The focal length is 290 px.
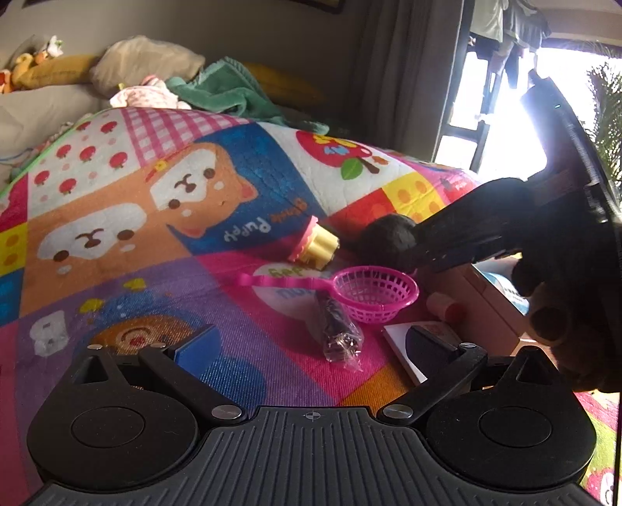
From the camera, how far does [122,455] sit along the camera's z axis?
0.039m

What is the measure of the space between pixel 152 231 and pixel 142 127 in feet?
0.650

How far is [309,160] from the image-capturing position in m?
0.402

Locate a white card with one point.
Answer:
(400, 350)

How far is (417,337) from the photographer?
0.122 m

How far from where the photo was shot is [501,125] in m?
2.164

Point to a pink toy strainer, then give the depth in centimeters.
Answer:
(373, 292), 27.3 centimeters

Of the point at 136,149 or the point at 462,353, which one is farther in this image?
the point at 136,149

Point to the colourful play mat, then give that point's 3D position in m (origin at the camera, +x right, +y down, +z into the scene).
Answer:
[117,234], at (-0.234, -0.028, 0.293)

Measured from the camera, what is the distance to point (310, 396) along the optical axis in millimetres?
167

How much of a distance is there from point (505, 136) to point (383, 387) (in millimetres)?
2941

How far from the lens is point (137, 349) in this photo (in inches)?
6.15

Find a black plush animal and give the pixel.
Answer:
[389,238]

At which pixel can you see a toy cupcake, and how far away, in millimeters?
(315, 249), 305 millimeters

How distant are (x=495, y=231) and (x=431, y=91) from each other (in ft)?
2.420

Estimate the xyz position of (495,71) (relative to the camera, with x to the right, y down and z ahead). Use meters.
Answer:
(1.296, -1.311, 1.445)

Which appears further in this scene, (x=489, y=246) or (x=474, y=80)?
(x=474, y=80)

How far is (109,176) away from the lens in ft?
1.089

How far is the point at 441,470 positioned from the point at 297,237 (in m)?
0.336

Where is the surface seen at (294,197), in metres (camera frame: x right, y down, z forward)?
(-0.024, -0.081, 0.390)

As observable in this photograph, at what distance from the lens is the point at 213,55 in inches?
33.61

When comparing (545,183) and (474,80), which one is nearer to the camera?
(545,183)
